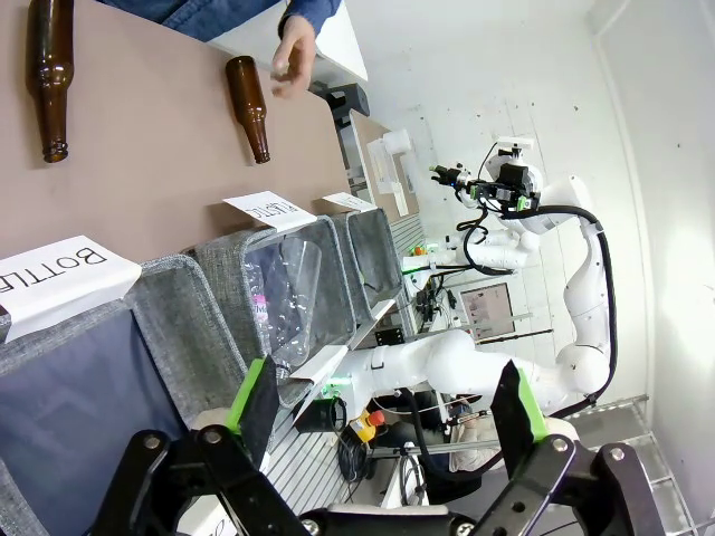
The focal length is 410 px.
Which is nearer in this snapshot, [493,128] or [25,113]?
[25,113]

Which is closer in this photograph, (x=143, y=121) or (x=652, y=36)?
(x=143, y=121)

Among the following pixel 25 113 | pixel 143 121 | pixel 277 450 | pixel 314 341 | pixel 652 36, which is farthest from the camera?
pixel 652 36

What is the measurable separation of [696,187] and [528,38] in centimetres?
167.7

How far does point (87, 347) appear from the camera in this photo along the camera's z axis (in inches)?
12.83

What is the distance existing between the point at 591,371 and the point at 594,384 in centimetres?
3.2

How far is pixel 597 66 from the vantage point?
242.1 centimetres

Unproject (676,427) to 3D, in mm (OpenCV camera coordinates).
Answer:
(2242, 1078, 2065)

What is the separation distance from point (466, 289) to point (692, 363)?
70.50 inches

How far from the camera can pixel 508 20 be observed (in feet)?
8.381

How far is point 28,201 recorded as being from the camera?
285 mm

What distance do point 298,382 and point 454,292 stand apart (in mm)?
2680

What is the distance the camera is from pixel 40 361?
0.894 feet

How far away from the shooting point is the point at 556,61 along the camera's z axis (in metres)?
2.523

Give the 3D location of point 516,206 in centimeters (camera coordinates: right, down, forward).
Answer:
(34.1, -14.6, 81.7)

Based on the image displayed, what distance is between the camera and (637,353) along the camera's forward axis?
261.4cm

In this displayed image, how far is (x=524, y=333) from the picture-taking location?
3000 mm

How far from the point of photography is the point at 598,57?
2.401 m

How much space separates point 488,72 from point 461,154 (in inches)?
27.34

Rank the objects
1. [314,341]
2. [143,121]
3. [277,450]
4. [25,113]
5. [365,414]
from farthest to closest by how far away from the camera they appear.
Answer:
1. [365,414]
2. [277,450]
3. [314,341]
4. [143,121]
5. [25,113]

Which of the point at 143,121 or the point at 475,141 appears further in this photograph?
the point at 475,141

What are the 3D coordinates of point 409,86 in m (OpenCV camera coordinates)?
(0.407, -1.473, 2.939)

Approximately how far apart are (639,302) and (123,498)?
10.938ft
